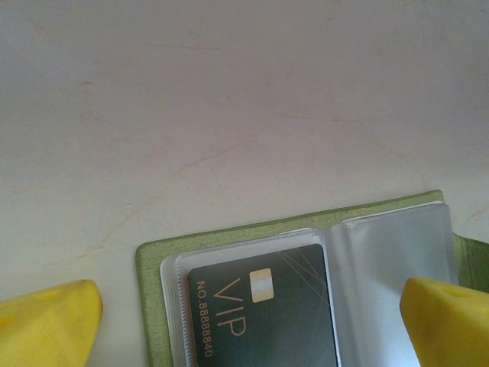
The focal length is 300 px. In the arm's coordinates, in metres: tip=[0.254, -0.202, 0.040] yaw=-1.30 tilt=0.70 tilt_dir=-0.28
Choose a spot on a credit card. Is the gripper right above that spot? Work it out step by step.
Credit card: at (260, 310)
Where the gripper would land: (233, 286)
Gap right in the image ≈ 0.011 m
Gap up in the image ≈ -0.009 m
Image right, in the arm's axes = (cos(yaw), sin(yaw)) = (cos(-1.30), sin(-1.30)) = (0.267, -0.964)
Image up, in the arm's axes = (-sin(yaw), cos(yaw)) = (0.964, 0.267)
Move = gap right · image right + gap up · image up = 0.011 · (0.267, -0.964) + (-0.009) · (0.964, 0.267) = (-0.006, -0.013) m
New position = tip + move = (0.254, -0.202) + (-0.006, -0.013) = (0.248, -0.215) m
Length of the move = √((-0.006)² + (-0.013)²) = 0.014 m
Lined up (within 0.02 m)? 0.014 < 0.02, so yes
